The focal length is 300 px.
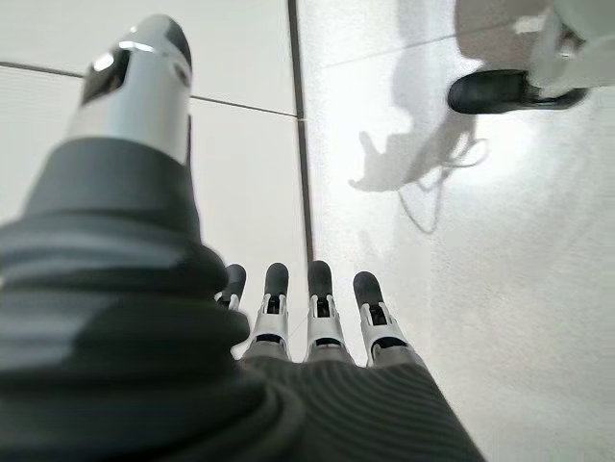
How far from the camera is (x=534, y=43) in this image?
0.485 m

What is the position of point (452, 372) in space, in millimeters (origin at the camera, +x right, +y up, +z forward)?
(342, -330, 641)

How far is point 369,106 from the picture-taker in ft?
1.992

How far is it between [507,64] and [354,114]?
0.834ft

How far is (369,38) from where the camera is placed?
58.5cm

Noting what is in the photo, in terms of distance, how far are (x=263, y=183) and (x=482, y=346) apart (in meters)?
0.537

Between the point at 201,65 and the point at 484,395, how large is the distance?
2.570 ft

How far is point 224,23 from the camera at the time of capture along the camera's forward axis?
41.2cm

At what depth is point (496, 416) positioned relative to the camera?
0.624 m

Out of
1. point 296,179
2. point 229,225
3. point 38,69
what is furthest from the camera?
point 296,179

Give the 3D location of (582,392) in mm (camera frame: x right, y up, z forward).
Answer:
(535, -324, 558)

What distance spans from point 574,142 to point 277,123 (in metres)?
0.475

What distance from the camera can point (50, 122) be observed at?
0.236m

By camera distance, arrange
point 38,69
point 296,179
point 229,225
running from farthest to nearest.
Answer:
1. point 296,179
2. point 229,225
3. point 38,69

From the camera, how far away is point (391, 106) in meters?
0.591

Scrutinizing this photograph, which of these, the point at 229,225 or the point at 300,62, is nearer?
the point at 229,225

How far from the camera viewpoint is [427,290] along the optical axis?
24.75 inches

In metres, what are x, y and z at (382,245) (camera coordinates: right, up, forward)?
(0.204, -0.069, 0.646)

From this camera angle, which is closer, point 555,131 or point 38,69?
point 38,69

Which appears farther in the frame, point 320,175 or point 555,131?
point 320,175

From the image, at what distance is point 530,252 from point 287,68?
54.8 cm

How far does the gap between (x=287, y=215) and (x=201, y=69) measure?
28.8cm

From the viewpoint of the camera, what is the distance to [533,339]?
1.878ft
